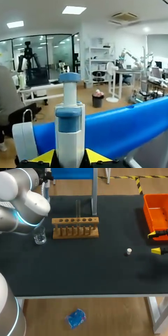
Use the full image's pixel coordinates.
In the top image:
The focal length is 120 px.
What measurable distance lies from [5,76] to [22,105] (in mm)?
345

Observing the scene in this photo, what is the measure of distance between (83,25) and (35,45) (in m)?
2.300

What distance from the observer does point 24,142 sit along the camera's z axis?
3.72 inches

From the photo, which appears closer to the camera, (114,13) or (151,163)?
(151,163)

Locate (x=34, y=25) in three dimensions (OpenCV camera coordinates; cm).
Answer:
(-186.2, -244.6, 413.9)

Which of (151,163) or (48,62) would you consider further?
(48,62)

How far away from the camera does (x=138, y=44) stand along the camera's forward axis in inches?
215.26

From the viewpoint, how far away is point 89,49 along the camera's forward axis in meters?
4.382

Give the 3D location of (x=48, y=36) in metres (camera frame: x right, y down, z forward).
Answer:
(-1.554, -2.256, 5.136)

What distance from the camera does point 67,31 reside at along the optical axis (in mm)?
5350

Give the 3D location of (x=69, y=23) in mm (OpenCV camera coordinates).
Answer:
(-517, -2541, 4551)

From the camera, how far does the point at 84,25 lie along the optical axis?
4.395 meters

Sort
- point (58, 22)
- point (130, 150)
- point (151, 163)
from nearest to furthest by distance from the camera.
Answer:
point (130, 150)
point (151, 163)
point (58, 22)

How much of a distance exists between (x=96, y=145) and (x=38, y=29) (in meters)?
5.698

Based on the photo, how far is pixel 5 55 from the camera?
4.504 metres

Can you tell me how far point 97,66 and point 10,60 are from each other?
3.767 m

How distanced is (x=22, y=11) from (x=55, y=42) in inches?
107.33

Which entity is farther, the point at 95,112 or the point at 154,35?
the point at 154,35

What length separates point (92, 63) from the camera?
182.37 inches

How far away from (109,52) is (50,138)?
5121 mm

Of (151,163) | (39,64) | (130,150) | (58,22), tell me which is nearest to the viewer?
(130,150)

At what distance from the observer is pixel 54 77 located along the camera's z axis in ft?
18.445

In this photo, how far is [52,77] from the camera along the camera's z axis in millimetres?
5585
